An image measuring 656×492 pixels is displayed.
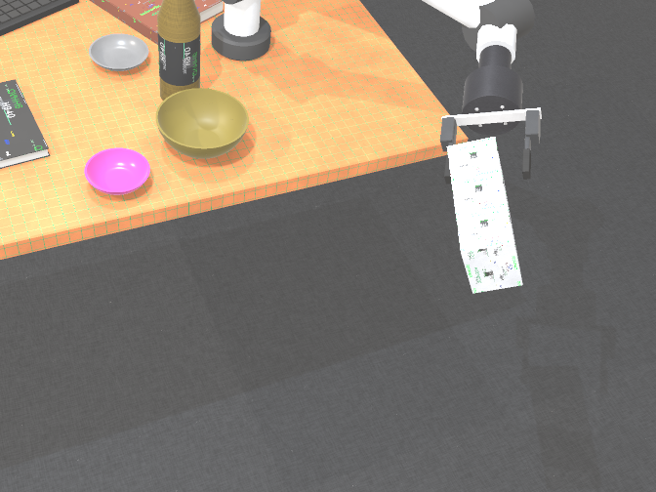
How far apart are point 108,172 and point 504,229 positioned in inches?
21.11

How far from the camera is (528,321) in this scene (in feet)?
6.844

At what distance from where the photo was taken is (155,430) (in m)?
1.770

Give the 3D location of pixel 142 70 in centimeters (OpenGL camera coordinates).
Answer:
(-28.9, 27.2, -131.0)

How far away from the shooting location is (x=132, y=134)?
1.213 metres

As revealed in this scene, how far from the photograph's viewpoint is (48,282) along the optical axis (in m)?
1.989

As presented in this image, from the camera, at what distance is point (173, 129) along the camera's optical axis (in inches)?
47.69

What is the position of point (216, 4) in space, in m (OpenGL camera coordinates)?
(-0.187, 0.405, -1.414)

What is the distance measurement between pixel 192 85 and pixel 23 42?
11.84 inches

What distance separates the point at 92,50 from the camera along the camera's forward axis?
4.275ft

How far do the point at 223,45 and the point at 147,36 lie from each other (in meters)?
0.129

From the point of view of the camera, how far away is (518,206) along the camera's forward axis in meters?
2.353

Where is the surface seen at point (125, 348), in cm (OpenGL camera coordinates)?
(-45.5, -23.1, -189.4)

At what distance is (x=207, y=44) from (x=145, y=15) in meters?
0.110

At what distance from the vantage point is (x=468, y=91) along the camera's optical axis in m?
1.159

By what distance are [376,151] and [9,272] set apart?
113.1cm

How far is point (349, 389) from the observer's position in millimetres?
1894
